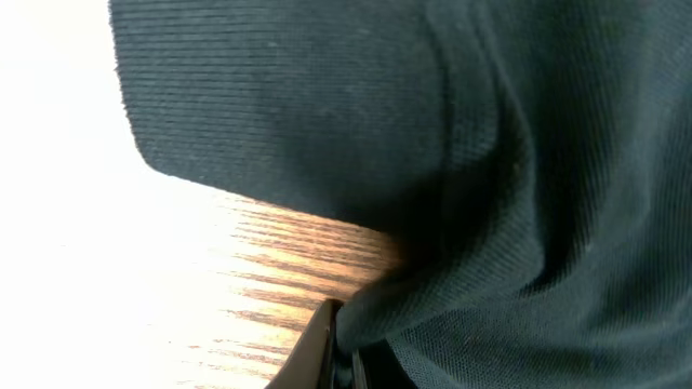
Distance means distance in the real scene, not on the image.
The straight-line distance between pixel x=376, y=97 and pixel x=397, y=243 is 1.5 inches.
Pixel x=418, y=108 sits 3.1 inches from the camera.
Seen from the camera, pixel x=454, y=145 lies at a depth of 3.2 inches.
The straight-line distance between pixel x=498, y=263 and pixel x=418, y=108 is 1.6 inches.
The depth of pixel x=556, y=299 is 3.7 inches.
The camera is separated from pixel x=498, y=263 by 3.3 inches.
